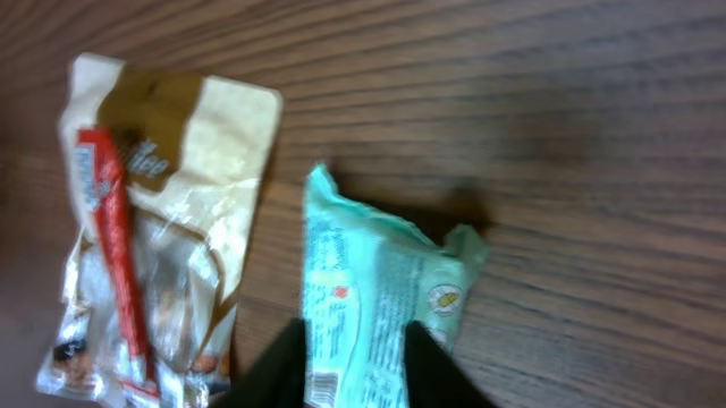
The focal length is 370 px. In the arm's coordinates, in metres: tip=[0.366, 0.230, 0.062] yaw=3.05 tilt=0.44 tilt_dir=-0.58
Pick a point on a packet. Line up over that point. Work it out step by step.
Packet: at (387, 279)
Spot straight below the gripper: (403, 276)
Error right in the image: about -0.007 m
Error up in the image: about -0.004 m
Image right, in the arm's axes = (cos(yaw), sin(yaw)) = (cos(3.05), sin(3.05)) = (-0.996, 0.091)
Image up, in the arm's axes = (-sin(yaw), cos(yaw)) = (-0.091, -0.996)
Move = error right * image right + error up * image up = -0.007 * (-0.996, 0.091) + (-0.004) * (-0.091, -0.996) = (0.007, 0.003) m
Target = tip + move = (0.366, 0.230) + (0.007, 0.003) = (0.373, 0.233) m
Distance to move = sqrt(0.007^2 + 0.003^2) = 0.008 m
Lined up before the move (within 0.02 m)? 0.008 < 0.02, so yes
